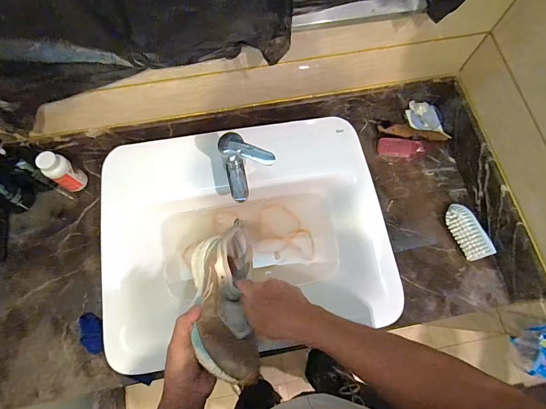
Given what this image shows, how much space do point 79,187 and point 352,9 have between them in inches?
28.07

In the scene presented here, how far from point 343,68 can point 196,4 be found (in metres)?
0.35

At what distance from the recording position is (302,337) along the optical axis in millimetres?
473

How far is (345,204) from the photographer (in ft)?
2.27

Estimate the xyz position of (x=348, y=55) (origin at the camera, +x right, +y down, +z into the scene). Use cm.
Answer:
(15.2, -30.1, 66.0)

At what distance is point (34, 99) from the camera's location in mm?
549

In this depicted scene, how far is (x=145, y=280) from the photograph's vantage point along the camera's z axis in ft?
2.16

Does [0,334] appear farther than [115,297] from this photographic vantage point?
Yes

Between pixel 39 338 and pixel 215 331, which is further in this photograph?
pixel 39 338

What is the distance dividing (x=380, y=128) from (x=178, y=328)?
65.2cm

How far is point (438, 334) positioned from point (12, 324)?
4.737ft

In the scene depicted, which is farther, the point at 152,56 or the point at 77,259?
the point at 77,259

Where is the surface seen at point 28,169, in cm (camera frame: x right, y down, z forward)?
(-56.5, -8.2, 75.4)

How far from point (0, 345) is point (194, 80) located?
0.70 meters

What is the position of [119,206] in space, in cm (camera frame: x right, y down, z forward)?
(-31.7, 0.4, 67.6)

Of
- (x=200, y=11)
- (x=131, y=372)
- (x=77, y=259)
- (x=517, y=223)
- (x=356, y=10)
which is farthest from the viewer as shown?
(x=77, y=259)

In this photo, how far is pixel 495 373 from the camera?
51.09 inches

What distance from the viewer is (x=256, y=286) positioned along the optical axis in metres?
0.51

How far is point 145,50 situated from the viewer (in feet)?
1.57

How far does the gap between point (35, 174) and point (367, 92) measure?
31.68 inches

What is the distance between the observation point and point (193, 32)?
1.543 ft

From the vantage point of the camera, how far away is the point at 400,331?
137.9 cm

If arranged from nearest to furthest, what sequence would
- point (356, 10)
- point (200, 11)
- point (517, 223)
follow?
point (200, 11) → point (356, 10) → point (517, 223)
